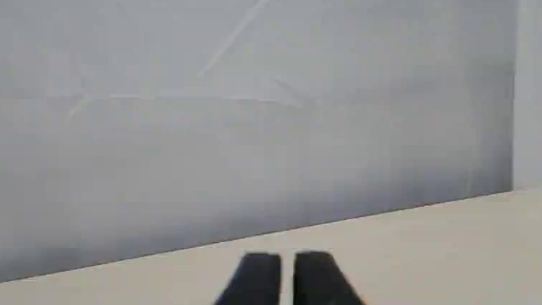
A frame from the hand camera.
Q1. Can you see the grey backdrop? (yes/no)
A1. Yes

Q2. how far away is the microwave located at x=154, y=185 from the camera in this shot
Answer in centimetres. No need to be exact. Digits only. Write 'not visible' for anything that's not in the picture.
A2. not visible

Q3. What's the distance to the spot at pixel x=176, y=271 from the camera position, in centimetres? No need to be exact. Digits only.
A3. 65

